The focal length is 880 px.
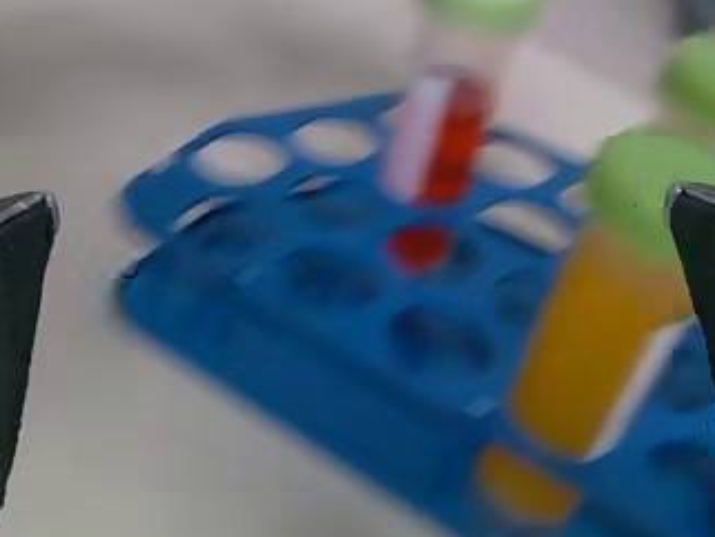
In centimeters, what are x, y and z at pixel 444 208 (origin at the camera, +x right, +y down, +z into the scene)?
(2.7, -1.9, 28.3)

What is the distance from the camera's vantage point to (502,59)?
254 millimetres

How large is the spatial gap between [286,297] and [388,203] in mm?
58

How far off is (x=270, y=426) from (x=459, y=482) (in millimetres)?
55

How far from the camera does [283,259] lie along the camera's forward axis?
249mm

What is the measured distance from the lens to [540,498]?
0.23 meters

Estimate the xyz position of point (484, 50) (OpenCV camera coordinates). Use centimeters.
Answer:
(3.6, -6.1, 24.7)

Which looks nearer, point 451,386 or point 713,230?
point 713,230

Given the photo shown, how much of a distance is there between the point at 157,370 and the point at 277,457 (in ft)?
0.15

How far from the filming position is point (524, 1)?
0.782 feet

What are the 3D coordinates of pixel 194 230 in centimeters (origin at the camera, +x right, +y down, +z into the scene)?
(-4.7, -1.1, 25.4)

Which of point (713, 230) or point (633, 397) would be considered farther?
point (633, 397)

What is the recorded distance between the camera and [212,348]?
0.877 ft

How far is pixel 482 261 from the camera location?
26.5 centimetres

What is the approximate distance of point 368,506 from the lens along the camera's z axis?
24.3 centimetres

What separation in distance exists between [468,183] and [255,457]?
4.31 inches

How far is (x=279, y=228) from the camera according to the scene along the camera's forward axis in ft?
0.84

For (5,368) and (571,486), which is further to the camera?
(571,486)

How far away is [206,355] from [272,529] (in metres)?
0.06

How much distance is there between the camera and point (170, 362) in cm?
26.7
